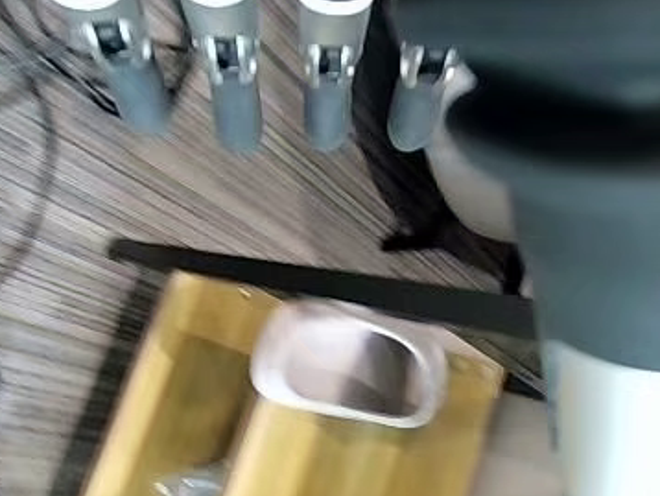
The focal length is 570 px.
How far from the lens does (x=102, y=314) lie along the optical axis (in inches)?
23.65

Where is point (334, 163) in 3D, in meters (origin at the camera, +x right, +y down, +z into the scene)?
(0.005, -0.118, 0.848)

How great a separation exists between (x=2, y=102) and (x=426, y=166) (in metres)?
0.662

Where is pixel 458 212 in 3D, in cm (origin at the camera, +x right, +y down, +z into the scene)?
(18.3, -4.7, 84.8)

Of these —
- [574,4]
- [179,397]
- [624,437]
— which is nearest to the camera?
[574,4]

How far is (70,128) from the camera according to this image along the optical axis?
577mm

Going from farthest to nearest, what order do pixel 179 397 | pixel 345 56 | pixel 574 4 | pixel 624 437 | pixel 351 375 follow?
pixel 179 397
pixel 351 375
pixel 345 56
pixel 624 437
pixel 574 4

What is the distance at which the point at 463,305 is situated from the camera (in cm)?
33.2

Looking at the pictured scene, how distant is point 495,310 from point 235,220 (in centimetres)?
46.2

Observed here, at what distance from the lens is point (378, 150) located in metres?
0.914

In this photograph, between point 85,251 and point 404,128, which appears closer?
point 404,128

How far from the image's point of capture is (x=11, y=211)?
53.8cm

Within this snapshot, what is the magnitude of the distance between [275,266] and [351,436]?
18.0 centimetres

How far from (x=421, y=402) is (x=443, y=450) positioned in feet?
0.375

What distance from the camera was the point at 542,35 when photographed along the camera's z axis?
5.8 cm

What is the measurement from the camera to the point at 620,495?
98 mm

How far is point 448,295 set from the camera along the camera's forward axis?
0.340 meters

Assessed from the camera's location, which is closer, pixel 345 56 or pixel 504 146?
pixel 504 146

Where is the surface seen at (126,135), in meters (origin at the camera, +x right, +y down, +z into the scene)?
(-0.214, -0.115, 0.619)

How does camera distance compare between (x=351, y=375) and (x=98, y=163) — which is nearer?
(x=351, y=375)

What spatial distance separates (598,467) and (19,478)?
1.984ft

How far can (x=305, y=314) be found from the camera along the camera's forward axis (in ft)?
1.371

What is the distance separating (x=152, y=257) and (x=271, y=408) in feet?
0.698
